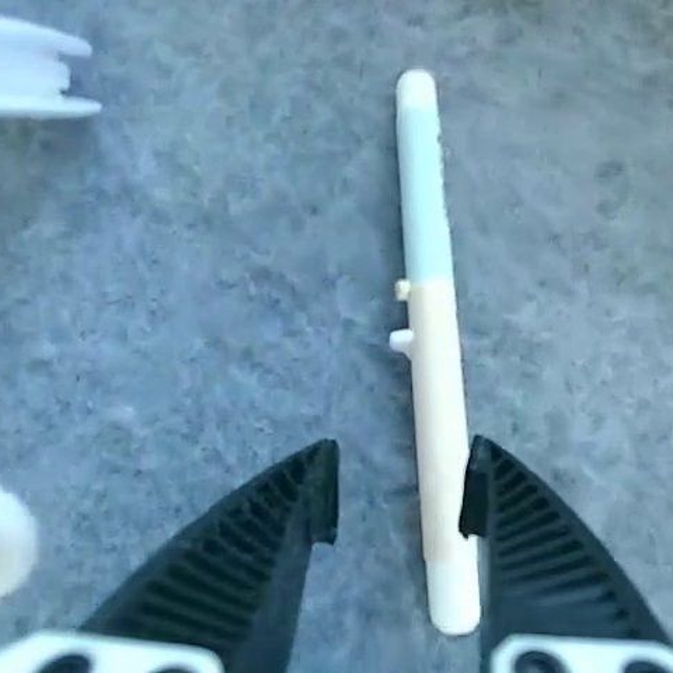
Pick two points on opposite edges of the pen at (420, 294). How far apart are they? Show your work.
True size ≈ 14.5 cm
Opposite edges: (401, 74), (451, 634)
Size in the image = √((451 - 401)² + (634 - 74)²) = 562 px
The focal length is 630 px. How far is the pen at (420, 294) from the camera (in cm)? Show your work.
Distance = focal length · true size / size in the image = 630 · 14.5 / 562 = 16.3 cm
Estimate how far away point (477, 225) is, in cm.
17.1
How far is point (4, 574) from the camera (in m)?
0.150
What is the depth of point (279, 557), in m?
0.098
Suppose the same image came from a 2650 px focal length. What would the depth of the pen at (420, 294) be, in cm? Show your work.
Distance = focal length · true size / size in the image = 2650 · 14.5 / 562 = 68.4 cm
